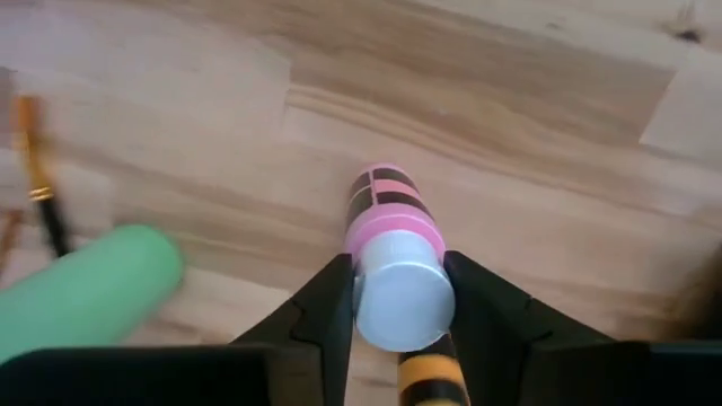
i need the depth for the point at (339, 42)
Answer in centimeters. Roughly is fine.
The point at (339, 42) sits about 17 centimeters away.

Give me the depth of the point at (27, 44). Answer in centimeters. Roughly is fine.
The point at (27, 44) sits about 18 centimeters away.

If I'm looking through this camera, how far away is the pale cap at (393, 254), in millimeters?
The pale cap at (393, 254) sits about 90 millimeters away.

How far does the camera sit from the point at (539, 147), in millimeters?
Roughly 178 millimeters.

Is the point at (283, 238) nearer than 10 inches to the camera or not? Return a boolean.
True

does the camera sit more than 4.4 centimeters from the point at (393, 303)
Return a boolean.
True

